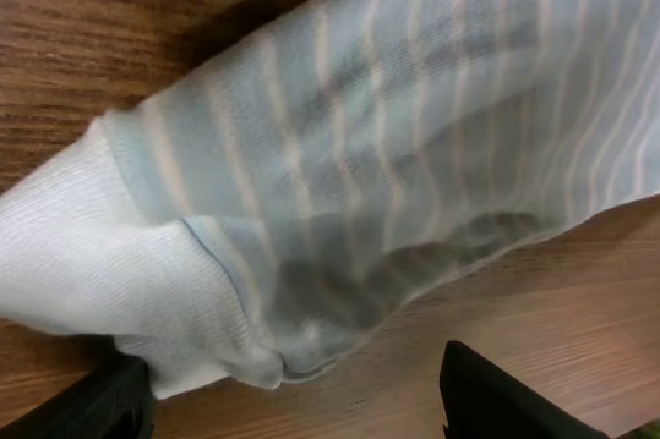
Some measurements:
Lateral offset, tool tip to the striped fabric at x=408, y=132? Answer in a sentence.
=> The left/right displacement of the striped fabric at x=408, y=132 relative to the tool tip is 0.9 in to the right.
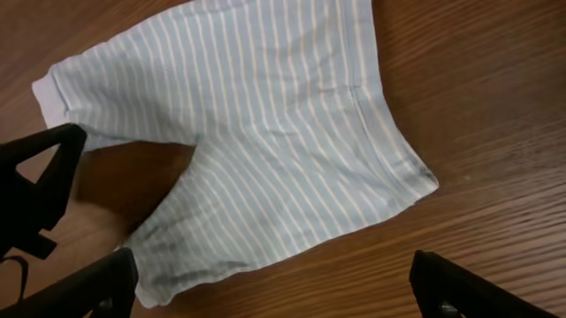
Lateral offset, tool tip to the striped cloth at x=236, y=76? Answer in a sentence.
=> The left/right displacement of the striped cloth at x=236, y=76 relative to the tool tip is 1.4 in to the left.
